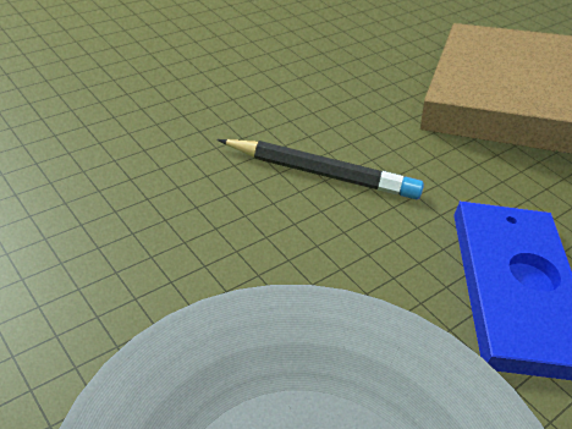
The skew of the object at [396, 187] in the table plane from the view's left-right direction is 14 degrees.
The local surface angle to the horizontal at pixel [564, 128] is 90 degrees.
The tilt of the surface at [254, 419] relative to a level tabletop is 0 degrees.
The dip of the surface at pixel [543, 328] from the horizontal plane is 0 degrees.
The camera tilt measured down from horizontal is 43 degrees.
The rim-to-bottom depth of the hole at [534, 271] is 0.7 cm.
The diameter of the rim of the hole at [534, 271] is 2.0 cm.
